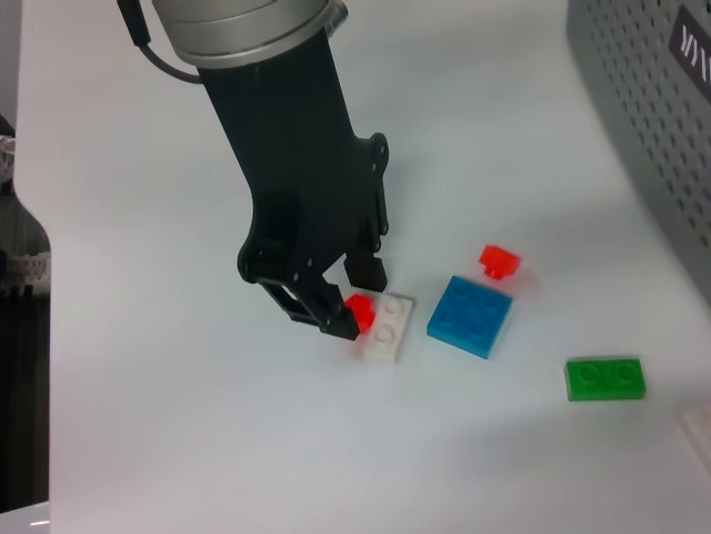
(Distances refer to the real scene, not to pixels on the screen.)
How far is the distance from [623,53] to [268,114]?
0.188 meters

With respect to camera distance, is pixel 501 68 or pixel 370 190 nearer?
pixel 370 190

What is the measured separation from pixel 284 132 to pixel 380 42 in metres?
0.228

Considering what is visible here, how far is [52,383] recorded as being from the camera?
343 millimetres

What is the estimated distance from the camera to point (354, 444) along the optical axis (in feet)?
0.999

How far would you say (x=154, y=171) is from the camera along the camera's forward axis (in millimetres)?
401

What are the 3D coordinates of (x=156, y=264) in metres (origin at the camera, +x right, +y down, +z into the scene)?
(-0.112, -0.003, 0.368)

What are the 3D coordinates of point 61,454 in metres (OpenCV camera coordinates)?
(-0.143, 0.087, 0.323)

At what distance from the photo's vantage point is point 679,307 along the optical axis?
1.032 feet

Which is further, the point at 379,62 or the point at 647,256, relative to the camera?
the point at 379,62

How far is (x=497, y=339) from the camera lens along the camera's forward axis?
32.0 cm

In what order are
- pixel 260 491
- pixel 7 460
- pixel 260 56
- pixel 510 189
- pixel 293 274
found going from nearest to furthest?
pixel 260 56 → pixel 293 274 → pixel 260 491 → pixel 510 189 → pixel 7 460

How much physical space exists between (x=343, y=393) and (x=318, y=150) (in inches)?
5.05

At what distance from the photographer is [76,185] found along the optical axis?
0.404m

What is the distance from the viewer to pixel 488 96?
393mm

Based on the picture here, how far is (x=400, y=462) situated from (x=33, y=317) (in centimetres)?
115.8

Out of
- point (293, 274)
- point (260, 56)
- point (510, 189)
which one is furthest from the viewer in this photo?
point (510, 189)

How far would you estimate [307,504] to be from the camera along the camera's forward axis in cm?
29.5

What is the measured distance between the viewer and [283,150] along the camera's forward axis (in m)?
0.228

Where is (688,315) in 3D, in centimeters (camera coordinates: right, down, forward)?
(15.0, 2.1, 31.2)

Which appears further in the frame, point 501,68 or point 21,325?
point 21,325

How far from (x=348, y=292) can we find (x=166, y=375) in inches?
3.90

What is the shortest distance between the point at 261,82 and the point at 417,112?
0.652 feet
